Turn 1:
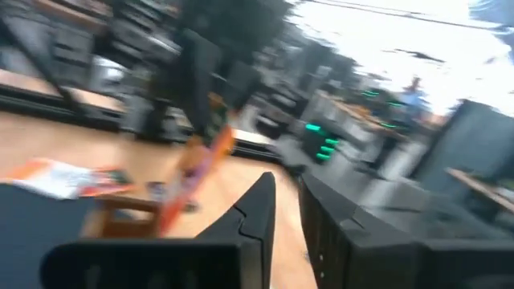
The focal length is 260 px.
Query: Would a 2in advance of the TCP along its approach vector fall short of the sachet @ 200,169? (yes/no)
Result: No.
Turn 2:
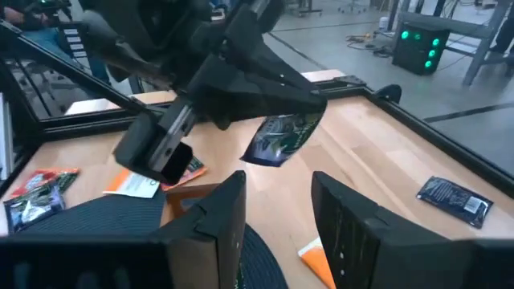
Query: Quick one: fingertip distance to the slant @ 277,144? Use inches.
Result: 2.4in.
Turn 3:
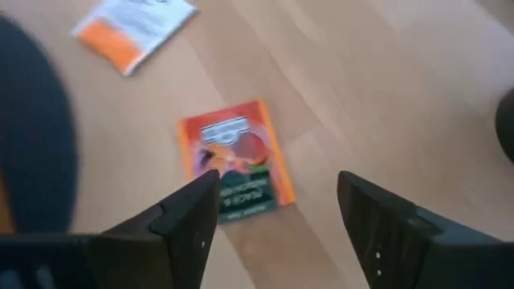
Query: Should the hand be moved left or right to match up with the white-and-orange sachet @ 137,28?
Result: Left.
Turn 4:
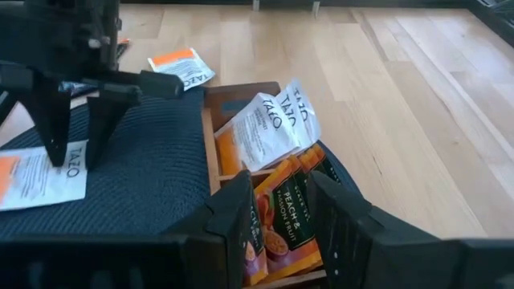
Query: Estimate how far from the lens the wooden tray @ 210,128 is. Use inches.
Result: 9.1in.
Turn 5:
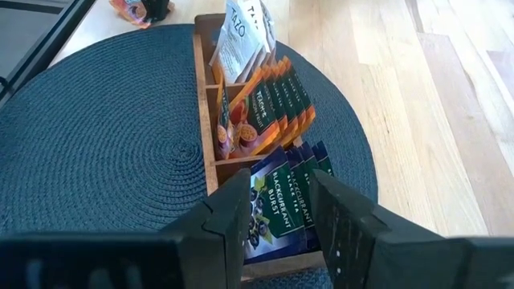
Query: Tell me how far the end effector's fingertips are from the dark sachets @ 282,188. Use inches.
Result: 2.4in.
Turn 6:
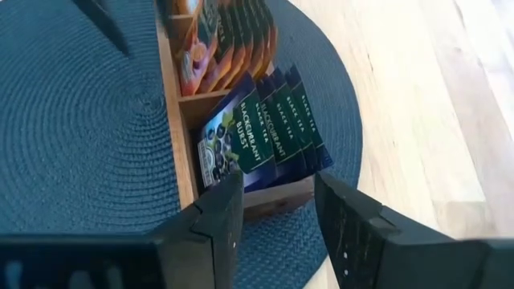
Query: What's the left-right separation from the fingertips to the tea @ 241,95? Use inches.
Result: Left by 0.8in.
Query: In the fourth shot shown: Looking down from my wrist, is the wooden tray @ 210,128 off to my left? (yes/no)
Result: Yes.
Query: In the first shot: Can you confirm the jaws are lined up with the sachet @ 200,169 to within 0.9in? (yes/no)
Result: No.
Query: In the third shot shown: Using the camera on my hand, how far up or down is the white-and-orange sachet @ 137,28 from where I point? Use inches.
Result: Up by 2.7in.
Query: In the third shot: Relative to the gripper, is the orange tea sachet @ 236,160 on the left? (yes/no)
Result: Yes.
